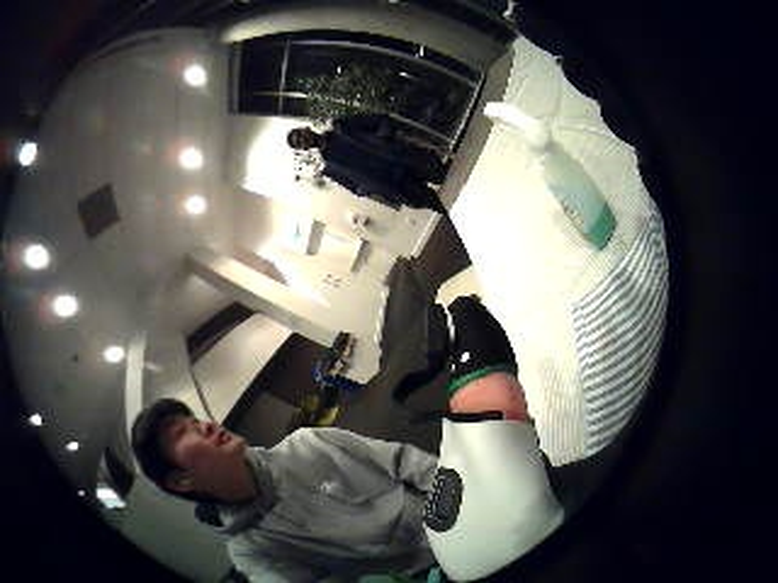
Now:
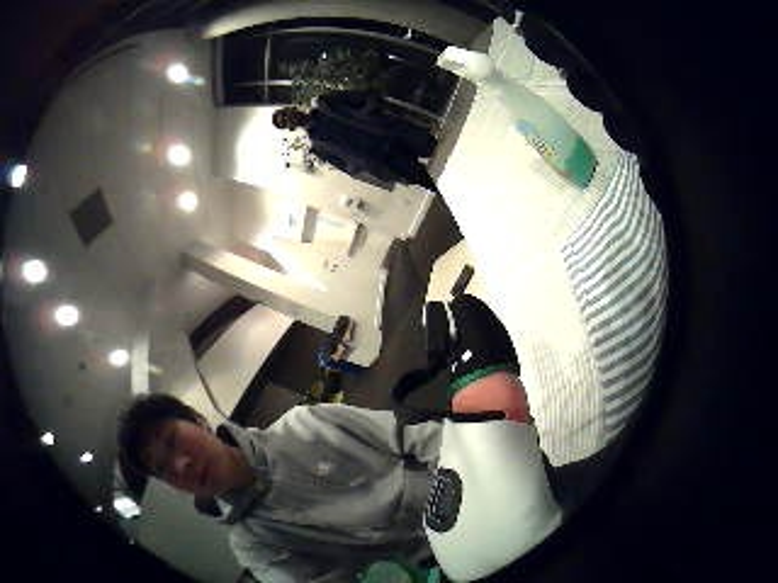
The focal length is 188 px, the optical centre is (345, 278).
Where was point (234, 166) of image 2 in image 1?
[244, 174]
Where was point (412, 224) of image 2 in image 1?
[416, 244]
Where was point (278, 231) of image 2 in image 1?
[283, 242]
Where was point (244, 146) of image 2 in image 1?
[255, 156]
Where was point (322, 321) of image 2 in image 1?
[321, 335]
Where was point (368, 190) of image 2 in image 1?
[376, 209]
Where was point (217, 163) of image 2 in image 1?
[228, 170]
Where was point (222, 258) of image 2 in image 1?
[225, 265]
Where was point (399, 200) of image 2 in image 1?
[405, 219]
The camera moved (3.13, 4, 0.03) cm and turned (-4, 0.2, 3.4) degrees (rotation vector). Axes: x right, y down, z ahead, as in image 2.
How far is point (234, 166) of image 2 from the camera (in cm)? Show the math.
In image 1: (244, 174)
Lens distortion: too large to triangulate
Depth by eye ≈ 286.4 cm
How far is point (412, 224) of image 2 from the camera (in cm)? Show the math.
In image 1: (416, 244)
Lens distortion: small
Corrected for the turn = (416, 244) rotated by (4, -0.2, -3.4) degrees = (414, 226)
Disparity in x = 414 − 412 = 2 px, too small to triangulate
Depth by eye ≈ 291.3 cm
